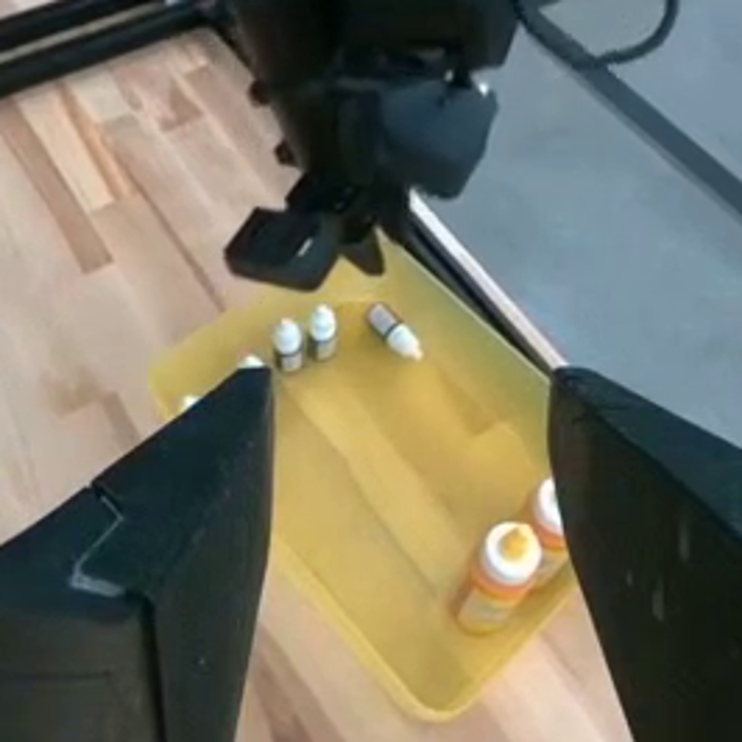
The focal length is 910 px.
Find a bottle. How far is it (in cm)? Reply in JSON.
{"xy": [506, 562], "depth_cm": 44.1}
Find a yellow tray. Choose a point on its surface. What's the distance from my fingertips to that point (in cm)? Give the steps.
Where the fingertips would meet: pixel (429, 414), depth ≈ 10.9 cm
Yellow tray: pixel (408, 436), depth ≈ 58.6 cm
Forward = object depth - fingertip depth = 58.6 - 10.9 = 47.7 cm
Right of the fingertips ≈ 3.3 cm
Down from the fingertips ≈ 9.5 cm
Distance = √(forward² + right² + down²) = √(47.7² + 3.3² + 9.5²) = 48.7 cm
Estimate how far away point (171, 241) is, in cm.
67.2
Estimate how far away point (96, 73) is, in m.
0.78
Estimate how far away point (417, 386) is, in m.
0.61
